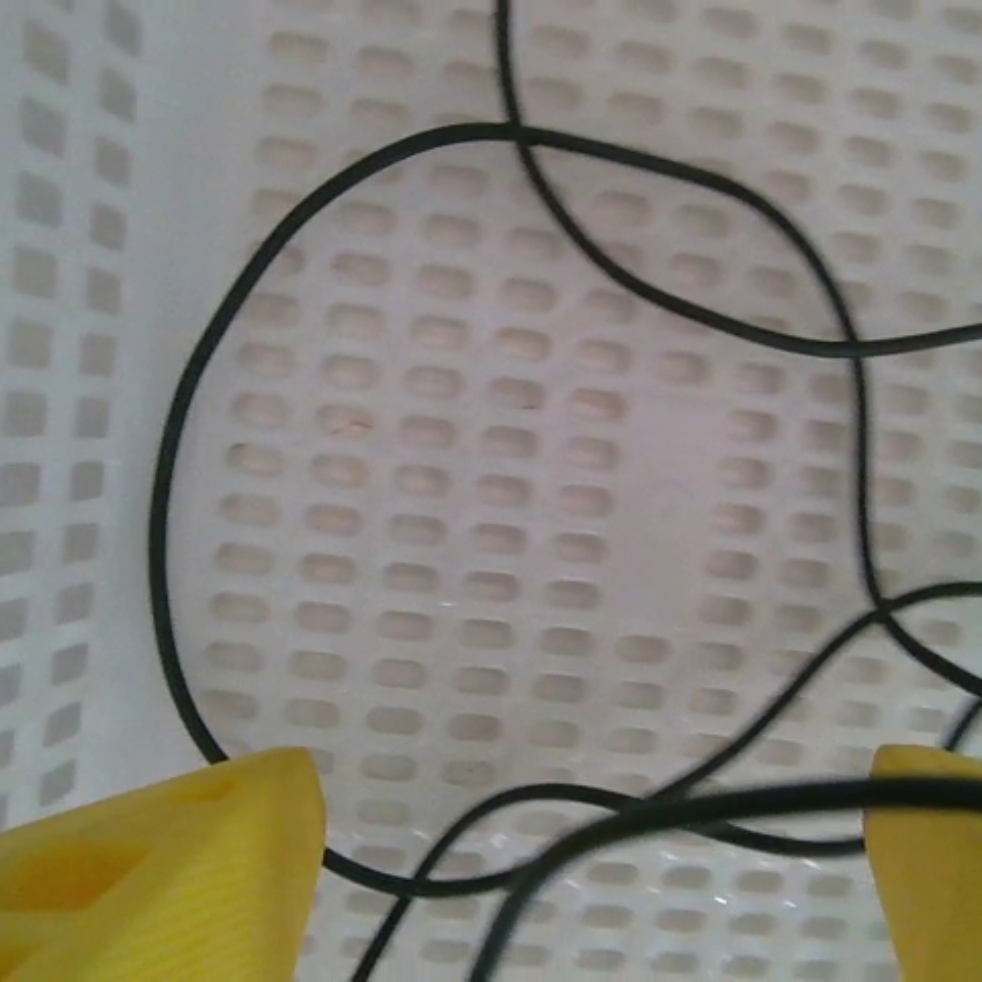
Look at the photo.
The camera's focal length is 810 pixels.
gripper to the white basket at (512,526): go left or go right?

left

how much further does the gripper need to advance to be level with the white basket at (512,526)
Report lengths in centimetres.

6.6

